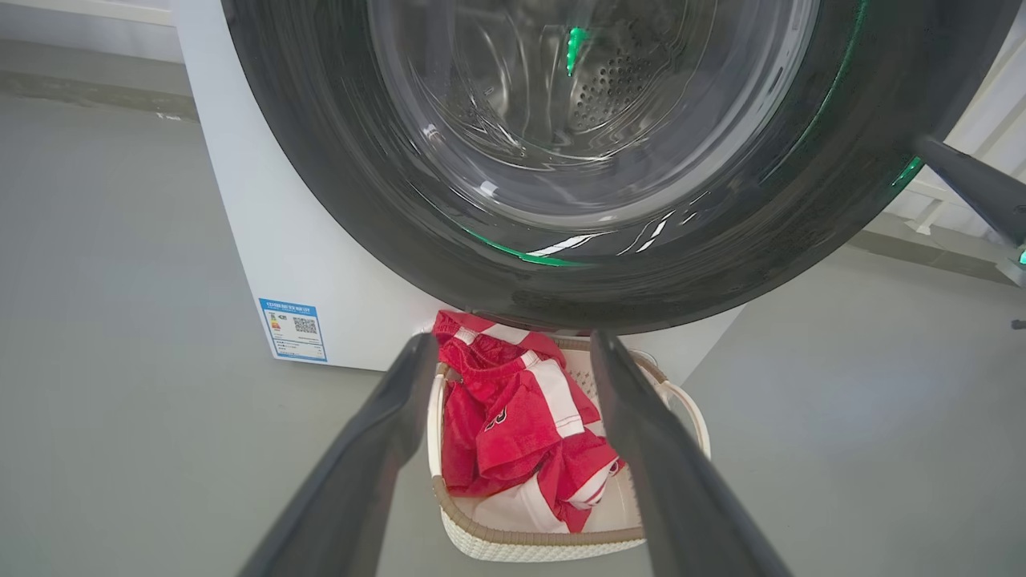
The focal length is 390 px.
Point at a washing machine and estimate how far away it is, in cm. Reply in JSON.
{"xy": [550, 145], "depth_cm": 36.7}
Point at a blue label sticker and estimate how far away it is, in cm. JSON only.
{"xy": [290, 317], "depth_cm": 48.5}
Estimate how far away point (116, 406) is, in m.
0.454
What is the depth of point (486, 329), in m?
0.422
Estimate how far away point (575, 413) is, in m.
0.382
